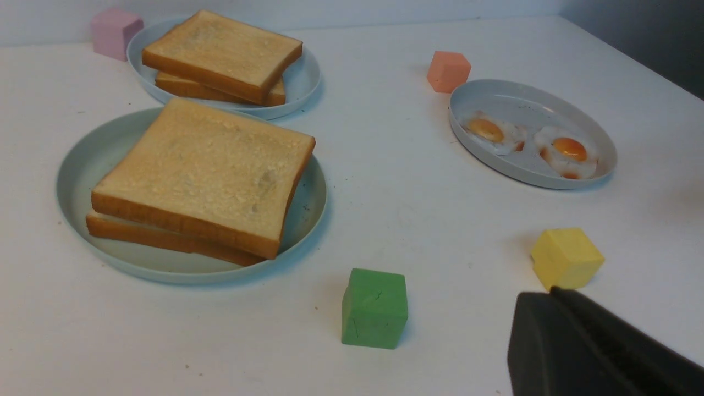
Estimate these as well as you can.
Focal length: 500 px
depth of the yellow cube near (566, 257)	35.9 centimeters.
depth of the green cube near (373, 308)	28.4 centimeters.
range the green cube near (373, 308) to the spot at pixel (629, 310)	22.6 centimeters.
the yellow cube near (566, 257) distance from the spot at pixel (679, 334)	11.3 centimeters.
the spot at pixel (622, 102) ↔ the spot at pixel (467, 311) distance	50.1 centimeters.
